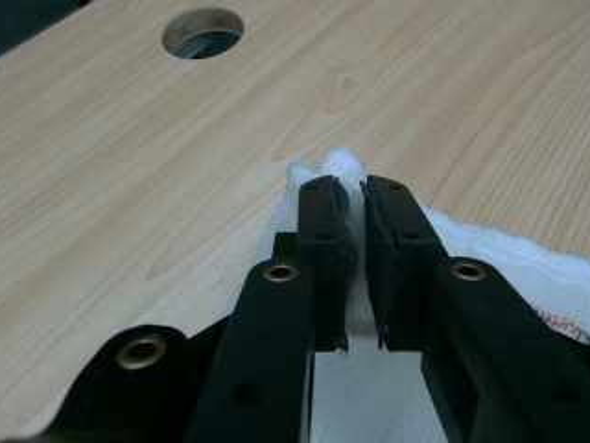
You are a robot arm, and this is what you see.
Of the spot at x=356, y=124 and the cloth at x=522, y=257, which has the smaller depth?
the cloth at x=522, y=257
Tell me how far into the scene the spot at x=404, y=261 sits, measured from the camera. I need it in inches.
3.1 inches
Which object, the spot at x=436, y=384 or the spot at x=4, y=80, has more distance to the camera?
the spot at x=4, y=80
